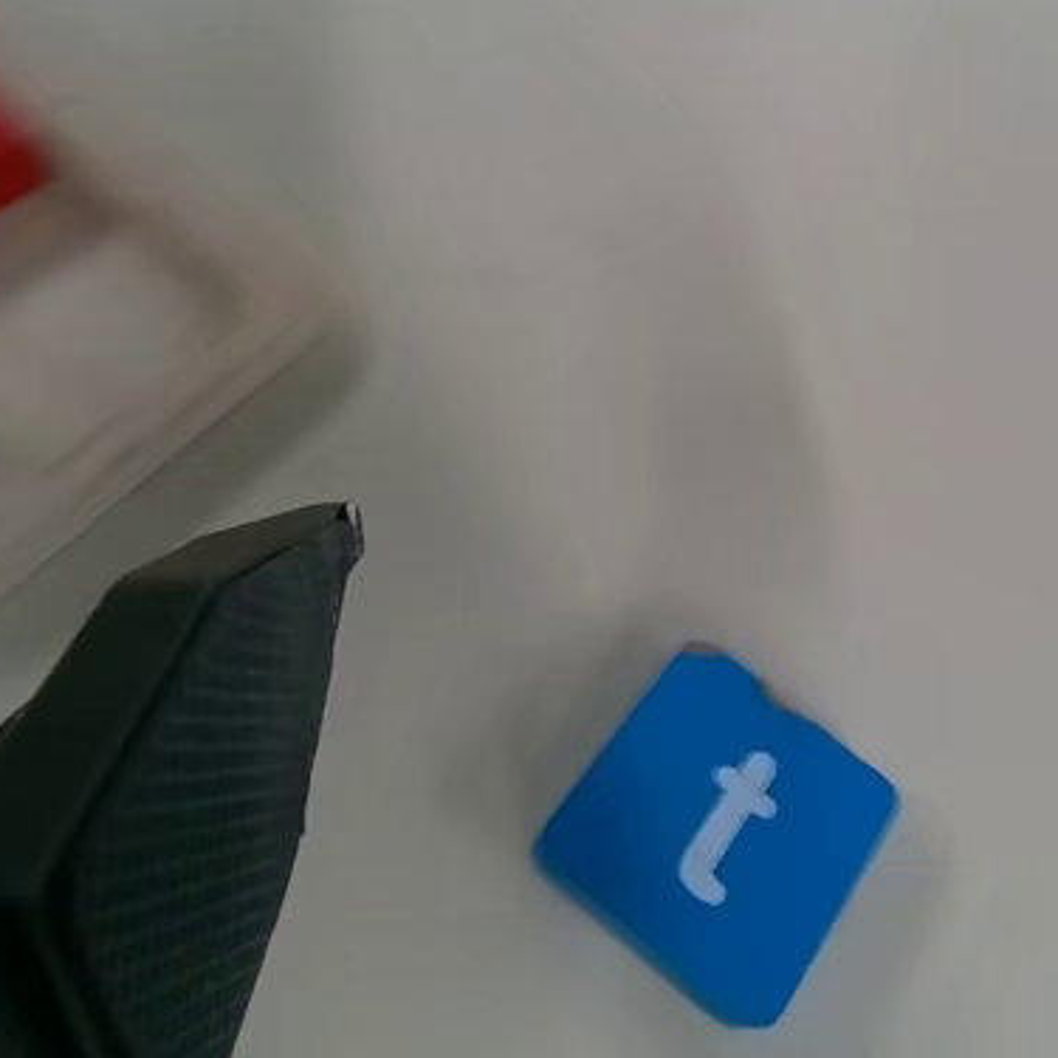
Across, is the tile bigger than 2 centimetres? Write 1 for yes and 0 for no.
1
